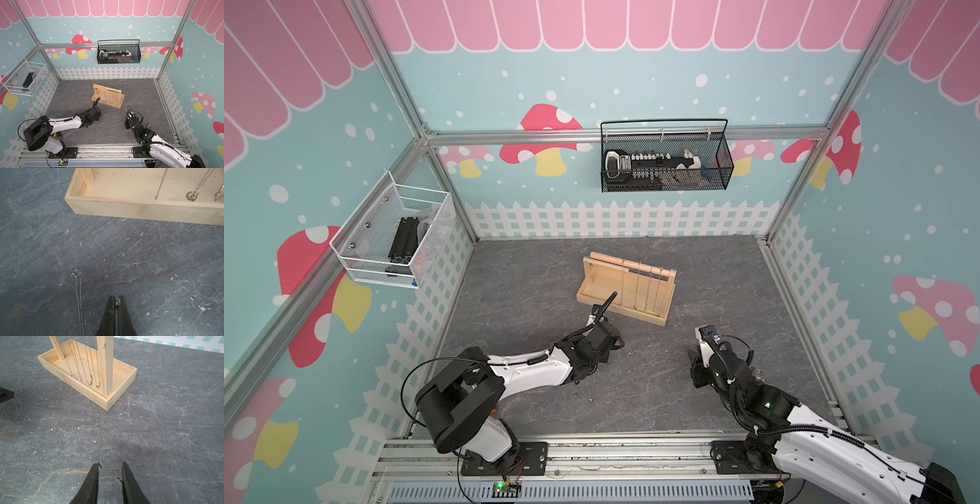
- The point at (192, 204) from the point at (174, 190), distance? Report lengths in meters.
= 0.071
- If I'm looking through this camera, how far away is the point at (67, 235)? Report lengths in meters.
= 0.183
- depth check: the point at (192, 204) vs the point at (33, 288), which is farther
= point at (33, 288)
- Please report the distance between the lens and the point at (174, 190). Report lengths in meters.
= 0.175
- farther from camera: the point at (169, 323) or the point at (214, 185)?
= point at (214, 185)
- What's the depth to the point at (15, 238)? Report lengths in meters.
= 0.199
